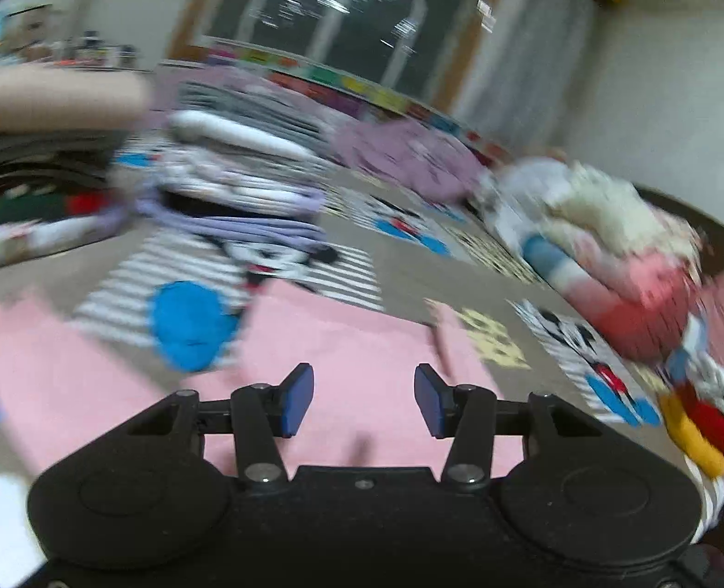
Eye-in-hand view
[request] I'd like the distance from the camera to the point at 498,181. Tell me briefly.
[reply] It's roughly 136.5 cm from the lens.
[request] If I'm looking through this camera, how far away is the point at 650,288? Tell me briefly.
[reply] Around 62.8 cm.
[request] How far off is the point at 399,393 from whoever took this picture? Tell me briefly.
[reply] 28.6 cm from the camera.
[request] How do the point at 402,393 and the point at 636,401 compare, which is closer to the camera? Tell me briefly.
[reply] I'd say the point at 402,393.
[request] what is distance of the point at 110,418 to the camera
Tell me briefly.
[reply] Looks like 15.9 cm.
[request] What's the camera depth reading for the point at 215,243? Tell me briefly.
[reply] That's 40.9 cm.
